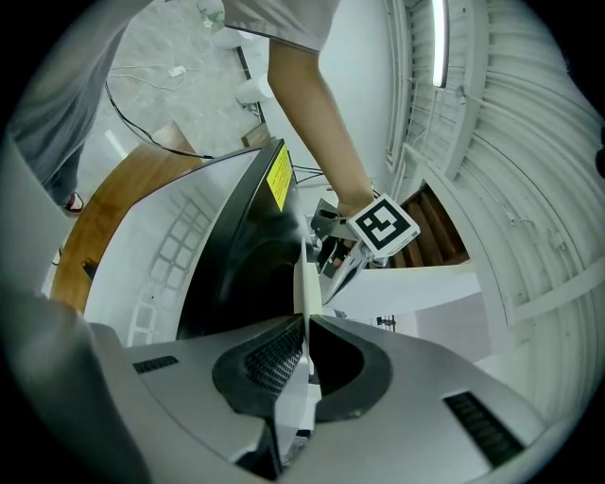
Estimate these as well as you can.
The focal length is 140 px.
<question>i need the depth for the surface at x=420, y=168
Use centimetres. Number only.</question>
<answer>285.4</answer>
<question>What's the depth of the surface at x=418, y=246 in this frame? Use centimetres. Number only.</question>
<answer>299.3</answer>
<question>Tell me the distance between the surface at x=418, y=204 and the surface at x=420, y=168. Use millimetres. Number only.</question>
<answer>952</answer>
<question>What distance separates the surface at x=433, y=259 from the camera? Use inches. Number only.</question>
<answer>96.9</answer>
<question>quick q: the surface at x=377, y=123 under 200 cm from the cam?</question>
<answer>No</answer>
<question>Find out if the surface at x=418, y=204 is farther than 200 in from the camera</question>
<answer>No</answer>
